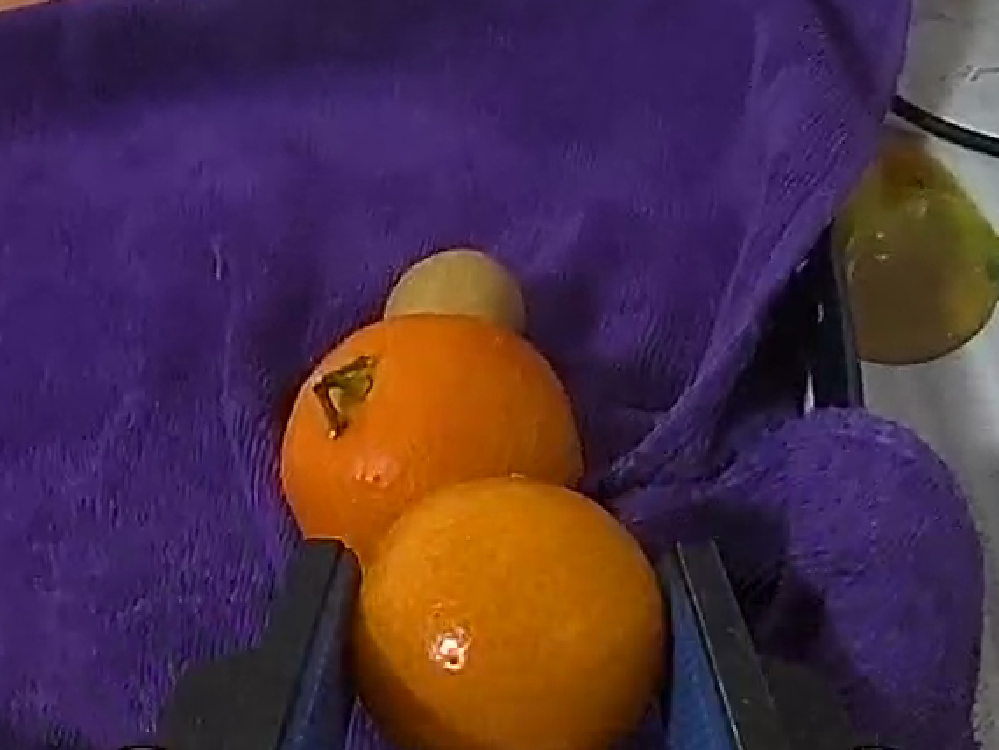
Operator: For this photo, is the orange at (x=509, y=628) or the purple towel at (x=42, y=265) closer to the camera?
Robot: The orange
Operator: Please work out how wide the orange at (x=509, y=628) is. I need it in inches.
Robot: Around 1.3 inches
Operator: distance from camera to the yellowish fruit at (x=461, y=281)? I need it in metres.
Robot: Around 0.177 metres
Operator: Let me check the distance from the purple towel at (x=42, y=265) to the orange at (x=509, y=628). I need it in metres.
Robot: Around 0.180 metres
